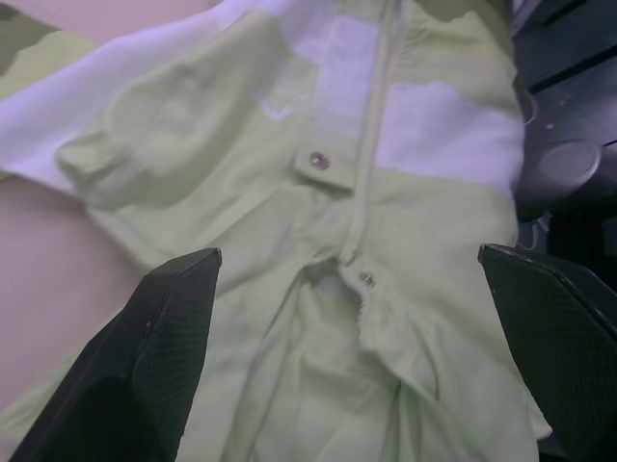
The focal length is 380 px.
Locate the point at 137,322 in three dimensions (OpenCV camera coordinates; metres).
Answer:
(-0.029, 0.016, 0.065)

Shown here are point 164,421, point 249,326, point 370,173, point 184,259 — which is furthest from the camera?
point 370,173

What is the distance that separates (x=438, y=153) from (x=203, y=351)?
0.630ft

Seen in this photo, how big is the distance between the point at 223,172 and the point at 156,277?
0.126 metres

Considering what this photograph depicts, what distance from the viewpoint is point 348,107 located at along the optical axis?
224mm

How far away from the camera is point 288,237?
0.184 m

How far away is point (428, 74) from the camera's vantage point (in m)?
0.253

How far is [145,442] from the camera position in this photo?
0.061 metres

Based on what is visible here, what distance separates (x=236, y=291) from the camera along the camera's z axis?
0.166 m

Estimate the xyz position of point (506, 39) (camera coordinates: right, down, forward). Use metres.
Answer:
(0.149, -0.145, 0.282)

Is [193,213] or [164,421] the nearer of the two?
[164,421]

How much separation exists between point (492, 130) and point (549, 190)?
9.91 inches

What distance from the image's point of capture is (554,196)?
17.24 inches

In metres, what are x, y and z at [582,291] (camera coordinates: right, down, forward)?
(0.050, 0.011, 0.068)

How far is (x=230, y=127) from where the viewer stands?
20.6 centimetres

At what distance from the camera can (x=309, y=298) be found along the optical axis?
0.177m

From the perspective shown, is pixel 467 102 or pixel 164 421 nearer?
pixel 164 421

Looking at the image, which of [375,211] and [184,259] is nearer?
[184,259]

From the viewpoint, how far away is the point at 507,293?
9.0 cm

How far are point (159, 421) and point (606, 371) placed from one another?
0.074 m

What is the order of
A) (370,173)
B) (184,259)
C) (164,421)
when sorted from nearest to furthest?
1. (164,421)
2. (184,259)
3. (370,173)

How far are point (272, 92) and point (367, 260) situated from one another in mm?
113

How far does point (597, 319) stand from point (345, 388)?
0.398ft
